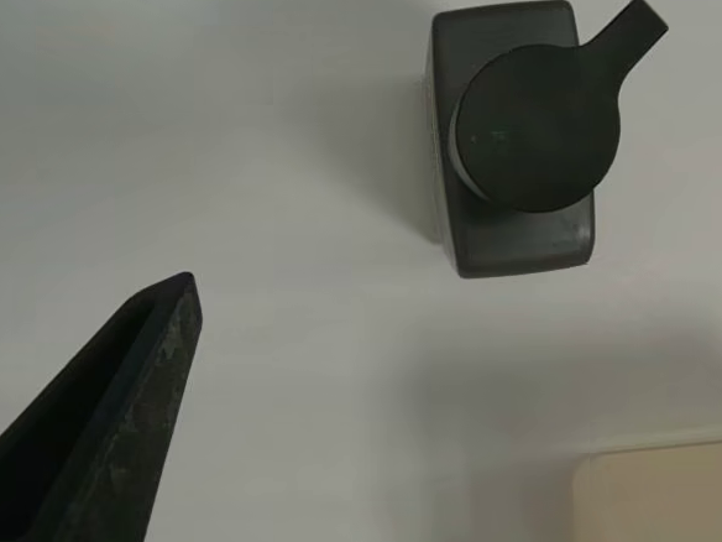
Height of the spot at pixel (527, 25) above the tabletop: 10.7 cm.
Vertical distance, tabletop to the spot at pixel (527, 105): 14.1 cm.
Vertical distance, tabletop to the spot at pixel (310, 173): 0.0 cm.
